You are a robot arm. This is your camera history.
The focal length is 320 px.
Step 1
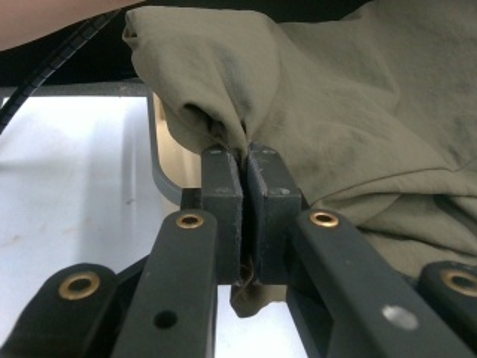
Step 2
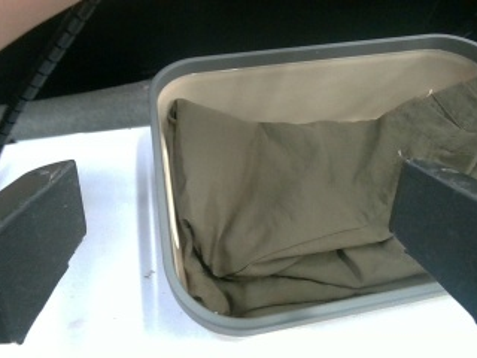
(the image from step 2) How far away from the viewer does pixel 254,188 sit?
25.0 centimetres
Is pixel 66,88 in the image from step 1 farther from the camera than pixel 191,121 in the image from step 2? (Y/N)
Y
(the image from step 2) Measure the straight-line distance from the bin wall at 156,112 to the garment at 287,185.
11.4 centimetres
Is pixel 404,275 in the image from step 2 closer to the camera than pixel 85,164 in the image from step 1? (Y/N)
Y
